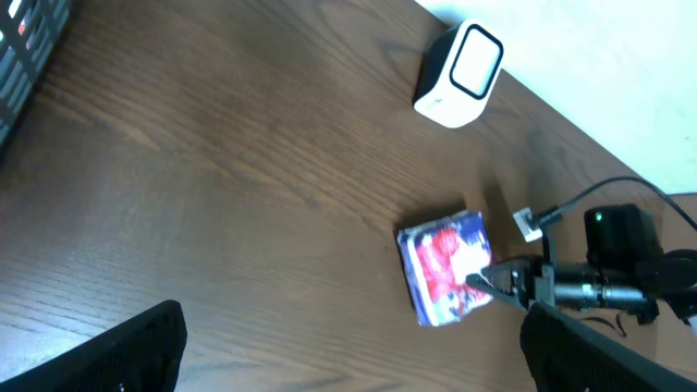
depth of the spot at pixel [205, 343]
The camera is 36 cm from the spot at pixel [205, 343].
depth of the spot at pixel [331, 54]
The camera is 46 cm from the spot at pixel [331, 54].
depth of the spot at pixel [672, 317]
The camera is 81 cm from the spot at pixel [672, 317].
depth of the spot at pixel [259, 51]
The camera is 41 cm from the spot at pixel [259, 51].
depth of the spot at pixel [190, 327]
The camera is 35 cm from the spot at pixel [190, 327].
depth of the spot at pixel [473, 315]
The camera is 54 cm from the spot at pixel [473, 315].
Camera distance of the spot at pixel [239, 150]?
I'd estimate 39 cm.
